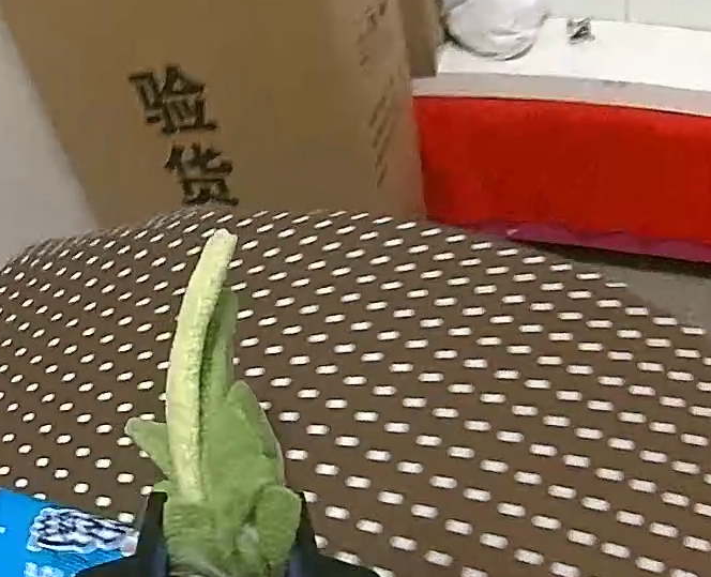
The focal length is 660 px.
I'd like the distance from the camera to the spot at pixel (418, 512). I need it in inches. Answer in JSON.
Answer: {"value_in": 7.5}
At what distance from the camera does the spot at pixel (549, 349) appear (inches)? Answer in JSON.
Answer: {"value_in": 9.0}
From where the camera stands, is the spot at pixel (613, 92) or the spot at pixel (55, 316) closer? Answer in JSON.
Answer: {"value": "spot at pixel (55, 316)"}
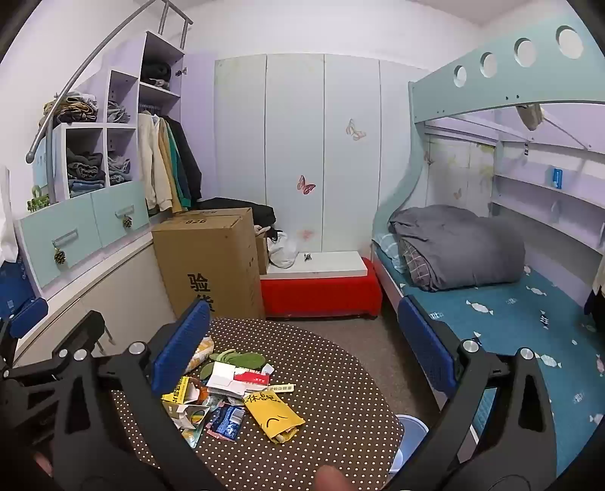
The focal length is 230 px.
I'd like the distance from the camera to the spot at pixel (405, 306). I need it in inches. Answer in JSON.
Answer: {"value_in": 4.0}
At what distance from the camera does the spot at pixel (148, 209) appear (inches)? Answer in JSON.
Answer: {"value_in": 41.5}
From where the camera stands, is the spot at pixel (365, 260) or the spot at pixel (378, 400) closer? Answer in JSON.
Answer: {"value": "spot at pixel (378, 400)"}
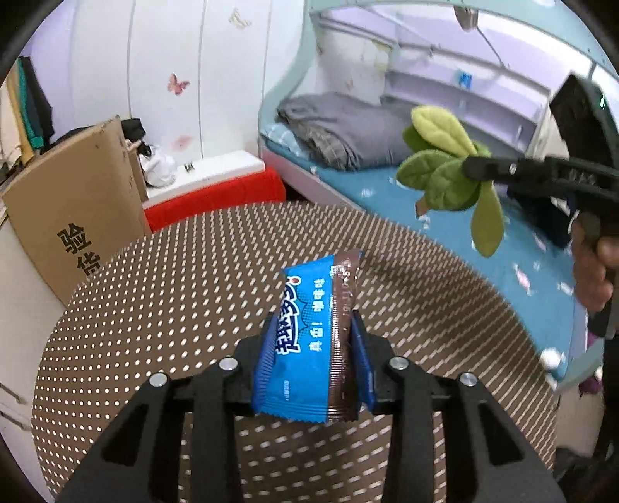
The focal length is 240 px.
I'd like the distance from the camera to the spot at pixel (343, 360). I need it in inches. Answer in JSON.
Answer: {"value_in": 3.8}
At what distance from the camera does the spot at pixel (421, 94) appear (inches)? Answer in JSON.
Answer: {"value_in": 54.6}
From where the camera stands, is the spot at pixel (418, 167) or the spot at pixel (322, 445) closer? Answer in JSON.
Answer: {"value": "spot at pixel (322, 445)"}
